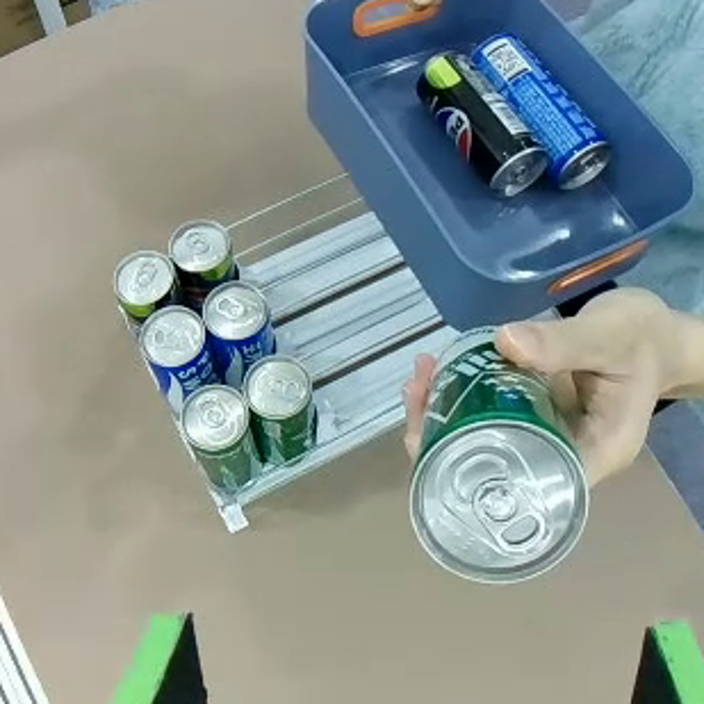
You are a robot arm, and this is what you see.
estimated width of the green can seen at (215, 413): 48 mm.
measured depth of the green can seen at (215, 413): 595 mm.
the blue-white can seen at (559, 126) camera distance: 579 mm.
